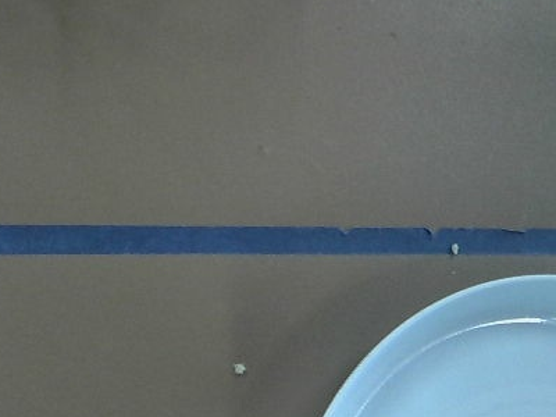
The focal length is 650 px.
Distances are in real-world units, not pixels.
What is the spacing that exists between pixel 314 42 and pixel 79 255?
0.115 metres

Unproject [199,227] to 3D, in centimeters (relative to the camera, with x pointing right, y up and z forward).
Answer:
(-2.7, -0.6, 21.8)

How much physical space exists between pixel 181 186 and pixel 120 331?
0.170 feet

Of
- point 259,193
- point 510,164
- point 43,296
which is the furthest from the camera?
point 510,164

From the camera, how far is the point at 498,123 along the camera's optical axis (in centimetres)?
25.0

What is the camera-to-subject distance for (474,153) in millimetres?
245

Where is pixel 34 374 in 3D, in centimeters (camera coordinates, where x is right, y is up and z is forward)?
(-7.5, -5.1, 19.7)

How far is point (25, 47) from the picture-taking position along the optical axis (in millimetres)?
219

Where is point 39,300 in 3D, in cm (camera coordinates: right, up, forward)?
(-7.5, -2.9, 20.2)

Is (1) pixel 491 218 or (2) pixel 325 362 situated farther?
(1) pixel 491 218

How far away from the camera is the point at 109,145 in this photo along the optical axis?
218 mm

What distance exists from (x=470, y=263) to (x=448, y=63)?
0.254 ft

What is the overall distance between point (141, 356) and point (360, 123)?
0.370 feet

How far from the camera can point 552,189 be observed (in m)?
0.248

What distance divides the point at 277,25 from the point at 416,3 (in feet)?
0.189

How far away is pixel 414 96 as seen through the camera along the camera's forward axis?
24.5 cm

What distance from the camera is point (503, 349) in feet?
0.732

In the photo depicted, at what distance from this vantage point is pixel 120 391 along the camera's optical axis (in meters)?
0.201

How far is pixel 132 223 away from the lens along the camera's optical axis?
8.40 inches

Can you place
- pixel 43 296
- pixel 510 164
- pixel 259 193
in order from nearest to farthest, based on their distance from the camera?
pixel 43 296 < pixel 259 193 < pixel 510 164

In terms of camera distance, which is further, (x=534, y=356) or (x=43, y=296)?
(x=534, y=356)

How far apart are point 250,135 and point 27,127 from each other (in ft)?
0.250

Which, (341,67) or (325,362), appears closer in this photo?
(325,362)
